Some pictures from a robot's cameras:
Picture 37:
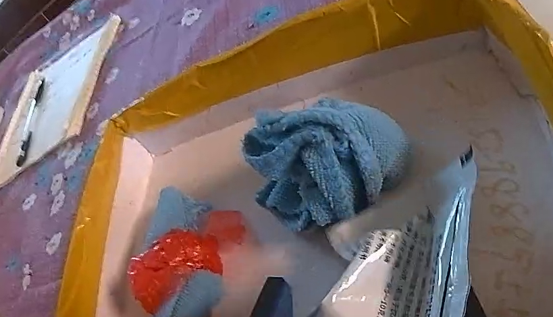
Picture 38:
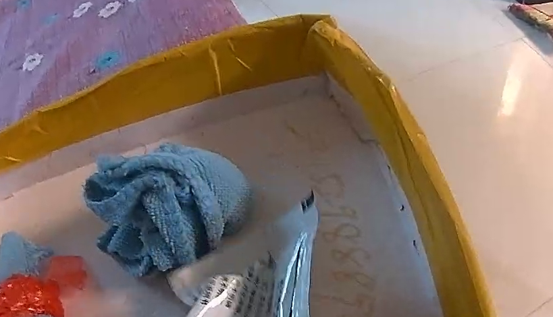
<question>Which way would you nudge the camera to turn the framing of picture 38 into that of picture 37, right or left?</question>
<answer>left</answer>
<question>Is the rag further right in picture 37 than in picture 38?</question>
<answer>yes</answer>
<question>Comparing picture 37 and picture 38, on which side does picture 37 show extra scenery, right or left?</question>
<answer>left</answer>
